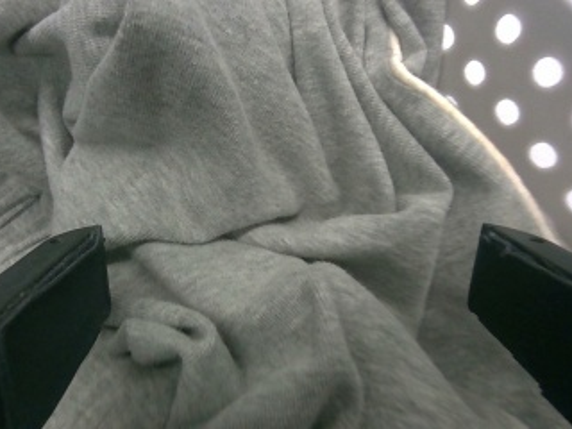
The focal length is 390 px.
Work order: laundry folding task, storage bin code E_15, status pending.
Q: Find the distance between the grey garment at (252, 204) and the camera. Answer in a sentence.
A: The distance between the lens and the grey garment at (252, 204) is 3.8 inches.
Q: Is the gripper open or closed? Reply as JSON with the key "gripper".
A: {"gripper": "open"}
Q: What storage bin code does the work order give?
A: Bin code E_15
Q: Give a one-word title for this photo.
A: Fabric
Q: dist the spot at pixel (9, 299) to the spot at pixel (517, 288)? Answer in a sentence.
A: Measured point to point, the spot at pixel (9, 299) and the spot at pixel (517, 288) are 3.7 inches apart.
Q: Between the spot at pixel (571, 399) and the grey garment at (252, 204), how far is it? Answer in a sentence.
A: As the crow flies, the grey garment at (252, 204) to the spot at pixel (571, 399) is 2.8 inches.
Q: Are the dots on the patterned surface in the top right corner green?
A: No, the dots there are white.
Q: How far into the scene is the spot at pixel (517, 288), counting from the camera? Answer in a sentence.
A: Relative to the camera, the spot at pixel (517, 288) sits at a depth of 3.2 inches.
